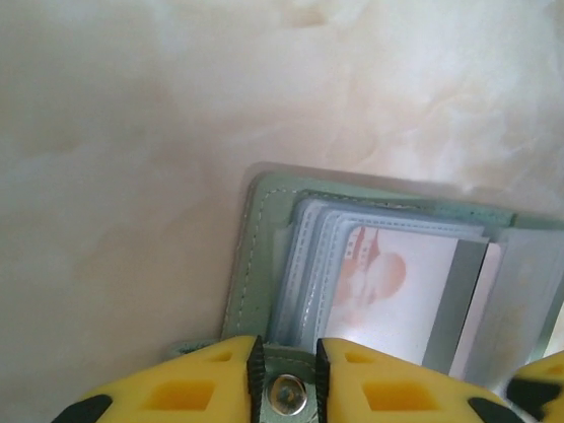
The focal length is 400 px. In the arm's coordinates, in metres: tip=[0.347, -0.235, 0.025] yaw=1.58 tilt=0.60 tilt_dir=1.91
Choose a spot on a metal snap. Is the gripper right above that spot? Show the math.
Metal snap: pixel (286, 395)
Going straight down, the gripper lands at: (280, 348)
Error right in the image: about 0.001 m
Error up in the image: about -0.012 m
Image right, in the arm's axes = (cos(yaw), sin(yaw)) = (cos(1.58), sin(1.58)) = (-0.009, 1.000)
Image up, in the arm's axes = (-sin(yaw), cos(yaw)) = (-1.000, -0.009)
Move = error right * image right + error up * image up = 0.001 * (-0.009, 1.000) + (-0.012) * (-1.000, -0.009) = (0.012, 0.001) m
New position = tip + move = (0.347, -0.235) + (0.012, 0.001) = (0.359, -0.234) m
Length of the move = sqrt(0.012^2 + 0.001^2) = 0.012 m
Lined up (within 0.02 m)? 0.012 < 0.02, so yes
